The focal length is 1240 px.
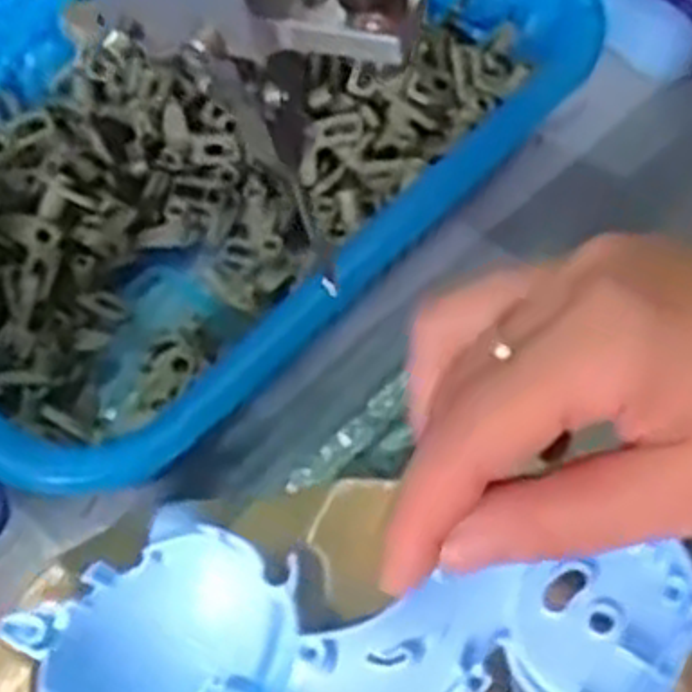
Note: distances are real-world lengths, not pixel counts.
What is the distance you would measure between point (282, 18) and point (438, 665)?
0.552ft

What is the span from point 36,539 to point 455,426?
0.175 m

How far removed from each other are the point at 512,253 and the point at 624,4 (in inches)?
4.74

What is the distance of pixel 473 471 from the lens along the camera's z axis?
0.269 meters

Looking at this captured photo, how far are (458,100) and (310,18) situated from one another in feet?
0.730

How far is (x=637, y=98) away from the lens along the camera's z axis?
48.2cm

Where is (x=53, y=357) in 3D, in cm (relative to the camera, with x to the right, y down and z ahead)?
(-9.4, 0.4, 39.5)

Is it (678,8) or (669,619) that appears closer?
(669,619)

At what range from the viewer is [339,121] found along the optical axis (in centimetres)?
44.6

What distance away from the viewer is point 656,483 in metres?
0.271

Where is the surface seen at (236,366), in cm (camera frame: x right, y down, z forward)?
(-3.2, 0.6, 36.7)

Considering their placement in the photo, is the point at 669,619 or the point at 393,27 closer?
the point at 393,27

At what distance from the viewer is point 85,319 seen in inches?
16.66

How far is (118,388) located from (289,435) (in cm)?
6.2

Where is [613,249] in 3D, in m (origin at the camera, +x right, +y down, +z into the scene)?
(0.058, -0.021, 0.271)

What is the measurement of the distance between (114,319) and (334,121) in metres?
0.106

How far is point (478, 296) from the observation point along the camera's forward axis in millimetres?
296

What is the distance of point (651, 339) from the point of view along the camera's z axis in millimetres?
256

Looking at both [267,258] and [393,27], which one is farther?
[267,258]

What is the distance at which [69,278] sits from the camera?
428 millimetres

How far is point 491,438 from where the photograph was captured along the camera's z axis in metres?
0.267

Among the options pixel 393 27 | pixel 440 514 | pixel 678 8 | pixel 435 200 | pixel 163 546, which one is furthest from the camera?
pixel 678 8

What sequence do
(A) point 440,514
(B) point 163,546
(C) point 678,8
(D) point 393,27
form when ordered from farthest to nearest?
(C) point 678,8
(B) point 163,546
(A) point 440,514
(D) point 393,27
